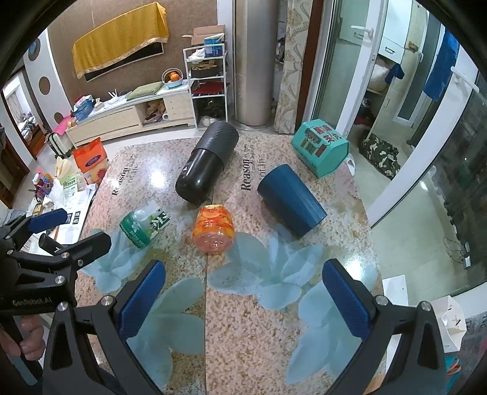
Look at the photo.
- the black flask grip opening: 0.07 m
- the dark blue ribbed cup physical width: 0.07 m
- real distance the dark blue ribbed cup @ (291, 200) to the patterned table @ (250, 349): 0.25 m
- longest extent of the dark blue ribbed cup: 0.12 m
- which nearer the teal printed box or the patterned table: The patterned table
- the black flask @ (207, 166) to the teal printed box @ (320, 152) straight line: 0.22 m
